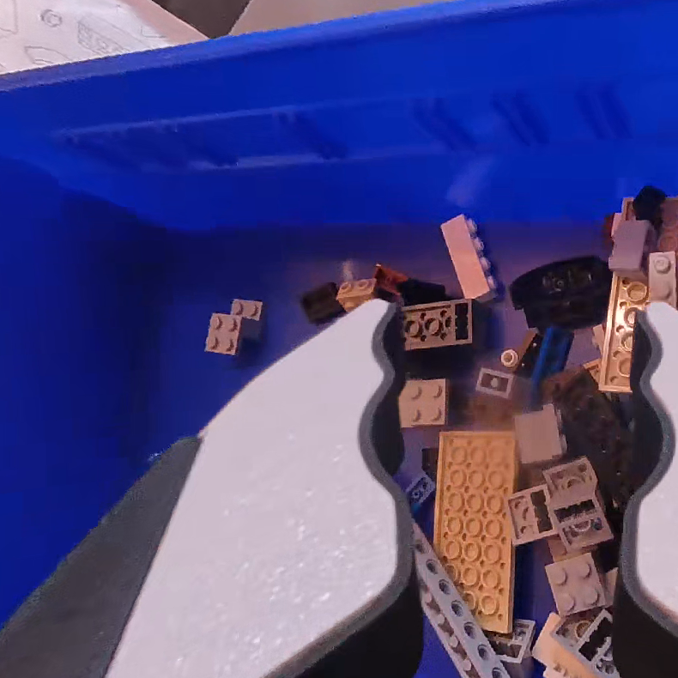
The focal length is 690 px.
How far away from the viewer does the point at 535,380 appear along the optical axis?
22.7cm

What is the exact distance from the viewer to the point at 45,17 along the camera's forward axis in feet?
1.075

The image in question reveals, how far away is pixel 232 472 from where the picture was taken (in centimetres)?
9.3

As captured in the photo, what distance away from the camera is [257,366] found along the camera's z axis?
12.17 inches

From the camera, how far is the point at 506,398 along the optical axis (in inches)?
8.89

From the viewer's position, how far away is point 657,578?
66 mm

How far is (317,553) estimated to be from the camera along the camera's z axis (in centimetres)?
7.8

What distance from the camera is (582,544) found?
0.200 m
